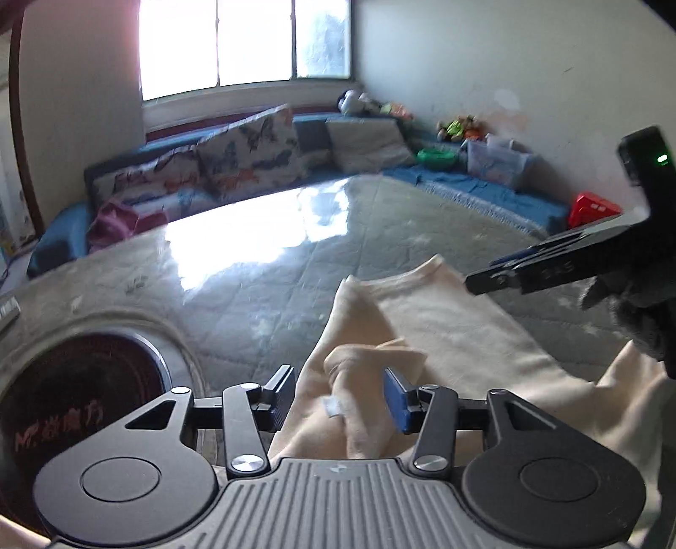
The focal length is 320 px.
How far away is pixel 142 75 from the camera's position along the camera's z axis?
165.5cm

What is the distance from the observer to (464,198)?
151.0cm

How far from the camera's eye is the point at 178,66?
1.787m

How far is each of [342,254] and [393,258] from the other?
2.26 inches

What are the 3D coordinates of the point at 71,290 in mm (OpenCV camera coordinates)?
(-365, -10, 312)

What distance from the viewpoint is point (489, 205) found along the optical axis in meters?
1.427

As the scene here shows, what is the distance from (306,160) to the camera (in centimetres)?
192.9

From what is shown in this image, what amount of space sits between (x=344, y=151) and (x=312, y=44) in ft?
4.888

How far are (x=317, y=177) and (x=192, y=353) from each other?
180.1 centimetres

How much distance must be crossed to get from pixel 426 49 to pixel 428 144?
88.8 centimetres

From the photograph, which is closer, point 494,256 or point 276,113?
point 494,256

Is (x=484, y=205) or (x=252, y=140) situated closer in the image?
(x=484, y=205)

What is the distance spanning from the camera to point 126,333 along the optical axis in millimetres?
254

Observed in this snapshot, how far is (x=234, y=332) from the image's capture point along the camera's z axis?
25.3 cm

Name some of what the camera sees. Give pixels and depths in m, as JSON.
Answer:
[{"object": "quilted grey table", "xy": [275, 287], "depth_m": 0.306}, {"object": "cream garment", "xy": [456, 325], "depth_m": 0.242}]

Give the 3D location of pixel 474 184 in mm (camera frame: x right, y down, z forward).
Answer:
(815, -686, 1701)

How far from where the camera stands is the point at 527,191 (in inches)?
64.98

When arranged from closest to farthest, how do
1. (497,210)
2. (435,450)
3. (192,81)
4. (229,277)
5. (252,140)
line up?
(435,450), (229,277), (497,210), (252,140), (192,81)
